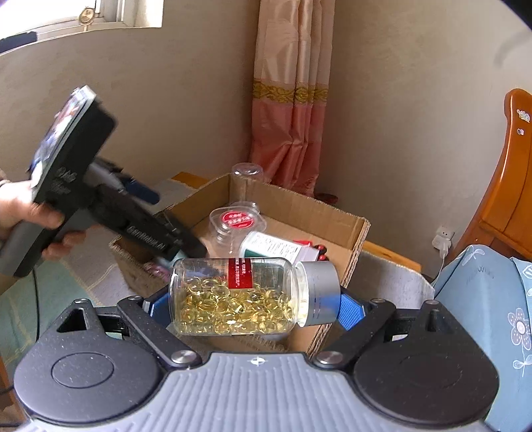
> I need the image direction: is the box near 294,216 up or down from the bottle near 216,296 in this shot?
Up.
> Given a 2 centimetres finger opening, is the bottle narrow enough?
No.
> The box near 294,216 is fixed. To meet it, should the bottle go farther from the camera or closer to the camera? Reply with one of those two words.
Farther.
